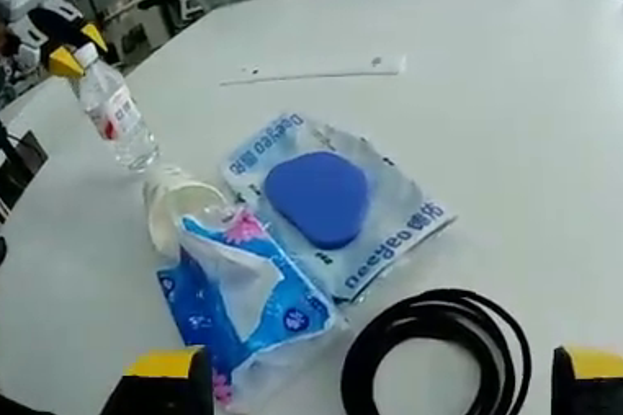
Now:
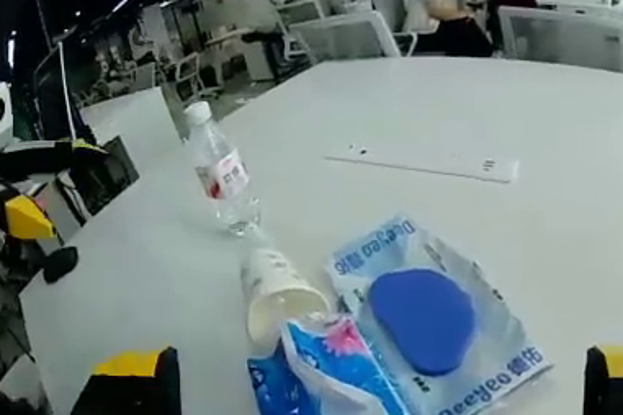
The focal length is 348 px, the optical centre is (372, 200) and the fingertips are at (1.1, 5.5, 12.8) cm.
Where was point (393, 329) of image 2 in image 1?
[290, 213]
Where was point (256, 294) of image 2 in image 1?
[153, 203]
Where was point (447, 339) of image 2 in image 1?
[343, 210]
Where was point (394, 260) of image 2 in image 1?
[286, 151]
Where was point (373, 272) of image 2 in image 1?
[266, 166]
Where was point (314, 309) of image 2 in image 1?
[210, 203]
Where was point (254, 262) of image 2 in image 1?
[151, 178]
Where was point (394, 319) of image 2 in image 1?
[290, 203]
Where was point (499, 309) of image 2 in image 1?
[392, 174]
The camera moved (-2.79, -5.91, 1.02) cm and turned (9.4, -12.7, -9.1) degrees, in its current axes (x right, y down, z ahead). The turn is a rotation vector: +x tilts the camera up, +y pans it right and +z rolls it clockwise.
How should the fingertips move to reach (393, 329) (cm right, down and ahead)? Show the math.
Match in image 1: (290, 213)
Lens distortion: too large to triangulate
Estimated depth ≈ 28.0 cm
Right of the camera ≈ 1.7 cm
Down from the camera ≈ 10.9 cm
Offset = (right, down, depth) - fingertips = (1.7, 10.9, 28.0) - (1.1, 5.5, 12.8) = (0.6, 5.4, 15.2) cm
If I closed now, would that point be between the fingertips? no
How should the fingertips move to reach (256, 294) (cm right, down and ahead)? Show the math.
Match in image 1: (153, 203)
Lens distortion: too large to triangulate
Estimated depth ≈ 26.6 cm
Right of the camera ≈ -9.6 cm
Down from the camera ≈ 7.7 cm
Offset = (right, down, depth) - fingertips = (-9.6, 7.7, 26.6) - (1.1, 5.5, 12.8) = (-10.7, 2.2, 13.8) cm
If I closed now, would that point be between the fingertips? no
